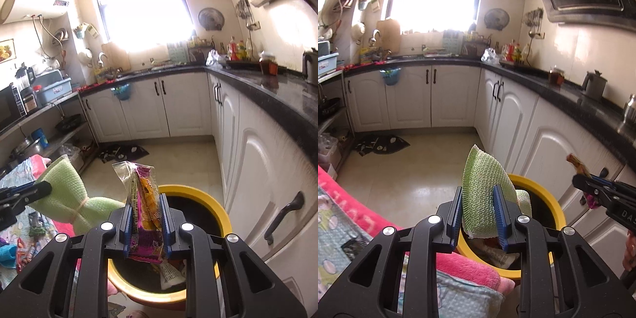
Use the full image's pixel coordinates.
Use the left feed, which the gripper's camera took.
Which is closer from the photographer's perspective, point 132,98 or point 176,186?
point 176,186

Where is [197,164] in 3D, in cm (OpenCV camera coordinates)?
(31.8, 4.1, 122.2)

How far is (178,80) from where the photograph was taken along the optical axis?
112.2 cm

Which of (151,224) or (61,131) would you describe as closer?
(151,224)

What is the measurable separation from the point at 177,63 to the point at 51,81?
55.58 inches

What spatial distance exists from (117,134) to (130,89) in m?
0.53

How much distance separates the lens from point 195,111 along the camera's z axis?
4.126ft

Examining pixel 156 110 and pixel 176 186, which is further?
pixel 156 110

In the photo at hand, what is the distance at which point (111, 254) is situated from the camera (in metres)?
0.06

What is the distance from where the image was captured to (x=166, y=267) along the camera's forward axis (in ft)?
1.13

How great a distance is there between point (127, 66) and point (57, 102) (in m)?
0.97

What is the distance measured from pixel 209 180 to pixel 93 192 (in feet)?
3.05

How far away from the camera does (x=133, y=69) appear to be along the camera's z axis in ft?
5.28

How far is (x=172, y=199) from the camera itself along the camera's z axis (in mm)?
365

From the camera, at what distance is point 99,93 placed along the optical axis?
1299mm

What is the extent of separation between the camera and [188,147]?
4.676 ft

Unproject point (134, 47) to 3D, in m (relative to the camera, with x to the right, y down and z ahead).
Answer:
(-0.274, -1.378, 1.451)
